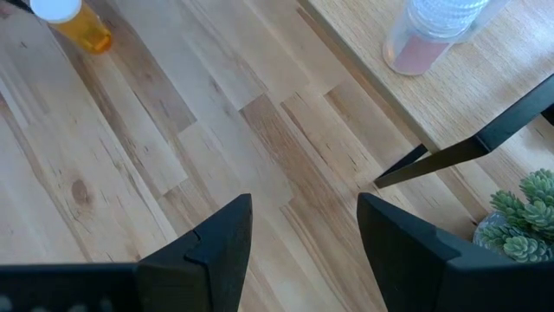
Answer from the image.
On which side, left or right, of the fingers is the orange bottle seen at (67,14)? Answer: left
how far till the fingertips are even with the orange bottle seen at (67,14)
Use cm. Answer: About 21.8 cm along the axis.
